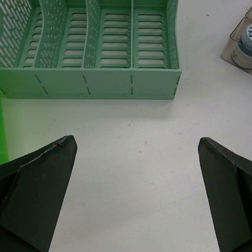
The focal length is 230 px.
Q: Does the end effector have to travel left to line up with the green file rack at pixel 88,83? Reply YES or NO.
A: YES
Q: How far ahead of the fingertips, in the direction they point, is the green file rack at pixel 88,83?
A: 20.9 cm more.
